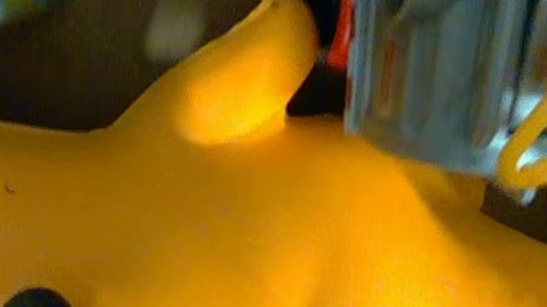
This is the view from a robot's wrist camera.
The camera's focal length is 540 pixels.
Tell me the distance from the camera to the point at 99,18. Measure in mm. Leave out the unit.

126

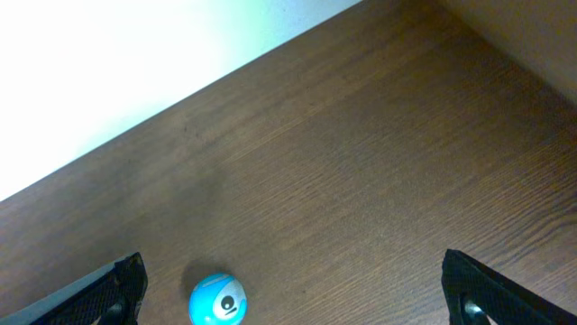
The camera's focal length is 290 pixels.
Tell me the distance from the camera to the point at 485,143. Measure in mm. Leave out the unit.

356

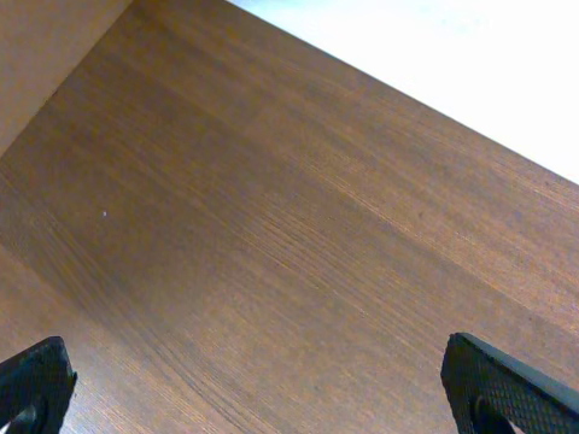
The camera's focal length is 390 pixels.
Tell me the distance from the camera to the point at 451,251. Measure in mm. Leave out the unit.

434

